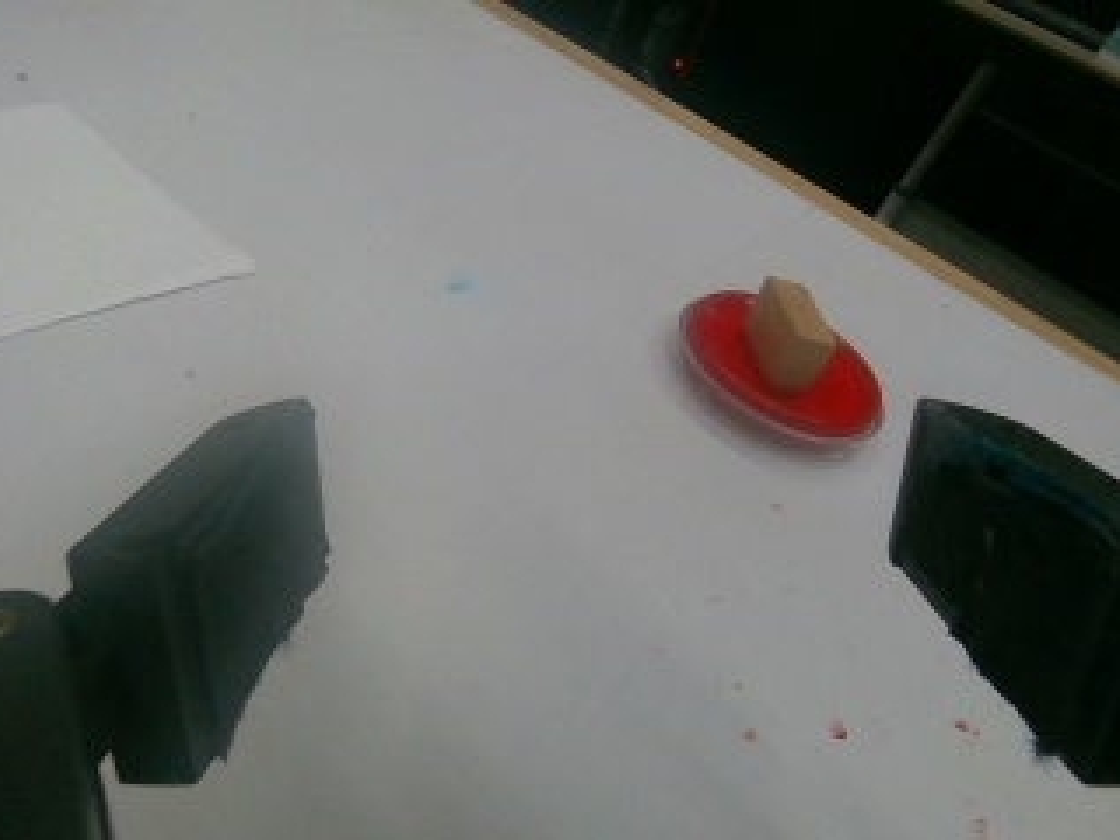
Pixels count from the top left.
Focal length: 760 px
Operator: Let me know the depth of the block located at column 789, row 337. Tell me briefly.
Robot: Depth: 24.6 cm.
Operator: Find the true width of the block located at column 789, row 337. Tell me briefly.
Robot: Best guess: 2.5 cm.
